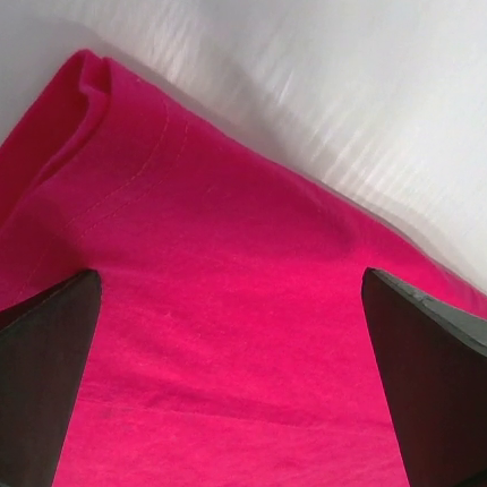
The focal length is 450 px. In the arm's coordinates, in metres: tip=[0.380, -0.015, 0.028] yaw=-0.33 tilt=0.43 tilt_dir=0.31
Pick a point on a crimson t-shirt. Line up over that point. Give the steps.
Crimson t-shirt: pixel (242, 323)
Going straight down, the gripper lands at: (218, 259)
Offset right in the image ≈ 0.009 m
Offset up in the image ≈ -0.036 m
Image right, in the arm's axes = (cos(yaw), sin(yaw)) = (cos(-0.33), sin(-0.33)) = (0.946, -0.324)
Image up, in the arm's axes = (-sin(yaw), cos(yaw)) = (0.324, 0.946)
Move = offset right × image right + offset up × image up = 0.009 × (0.946, -0.324) + (-0.036) × (0.324, 0.946) = (-0.003, -0.037) m
Target = tip + move = (0.380, -0.015) + (-0.003, -0.037) = (0.377, -0.052) m
Distance to move = √((-0.003)² + (-0.037)²) = 0.037 m
Lined up to begin with (within 0.02 m)? 0.037 ≥ 0.02, so no
